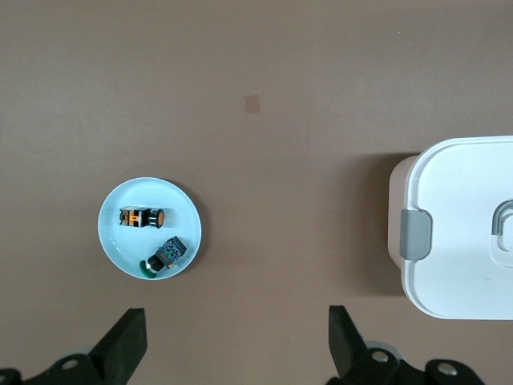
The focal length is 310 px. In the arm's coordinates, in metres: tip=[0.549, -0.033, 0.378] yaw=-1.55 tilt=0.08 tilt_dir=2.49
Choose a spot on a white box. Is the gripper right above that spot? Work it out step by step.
White box: at (465, 233)
Going straight down, the gripper lands at: (263, 198)
Offset right in the picture: about 0.257 m
Offset up in the picture: about -0.020 m
Picture right, in the arm's axes = (cos(yaw), sin(yaw)) = (cos(-1.55), sin(-1.55)) = (0.021, -1.000)
Picture up, in the arm's axes = (-sin(yaw), cos(yaw)) = (1.000, 0.021)
Move = offset right * picture right + offset up * picture up = 0.257 * (0.021, -1.000) + (-0.020) * (1.000, 0.021) = (-0.015, -0.257) m
New position = tip + move = (0.549, -0.033) + (-0.015, -0.257) = (0.534, -0.290) m
Distance to move = sqrt((-0.015)^2 + (-0.257)^2) = 0.257 m
Lined up (within 0.02 m)? 0.257 >= 0.02, so no
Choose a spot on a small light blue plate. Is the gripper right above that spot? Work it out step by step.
Small light blue plate: at (185, 218)
Going straight down, the gripper lands at: (263, 198)
Offset right in the picture: about -0.140 m
Offset up in the picture: about -0.033 m
Picture right, in the arm's axes = (cos(yaw), sin(yaw)) = (cos(-1.55), sin(-1.55)) = (0.021, -1.000)
Picture up, in the arm's axes = (-sin(yaw), cos(yaw)) = (1.000, 0.021)
Move = offset right * picture right + offset up * picture up = -0.140 * (0.021, -1.000) + (-0.033) * (1.000, 0.021) = (-0.036, 0.139) m
New position = tip + move = (0.549, -0.033) + (-0.036, 0.139) = (0.513, 0.106) m
Distance to move = sqrt((-0.036)^2 + 0.139^2) = 0.144 m
Lined up (within 0.02 m)? 0.144 >= 0.02, so no
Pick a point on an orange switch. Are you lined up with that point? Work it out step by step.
Orange switch: at (142, 218)
Going straight down, the gripper lands at: (263, 198)
Offset right in the picture: about -0.204 m
Offset up in the picture: about -0.025 m
Picture right, in the arm's axes = (cos(yaw), sin(yaw)) = (cos(-1.55), sin(-1.55)) = (0.021, -1.000)
Picture up, in the arm's axes = (-sin(yaw), cos(yaw)) = (1.000, 0.021)
Move = offset right * picture right + offset up * picture up = -0.204 * (0.021, -1.000) + (-0.025) * (1.000, 0.021) = (-0.029, 0.203) m
New position = tip + move = (0.549, -0.033) + (-0.029, 0.203) = (0.520, 0.170) m
Distance to move = sqrt((-0.029)^2 + 0.203^2) = 0.205 m
Lined up (within 0.02 m)? 0.205 >= 0.02, so no
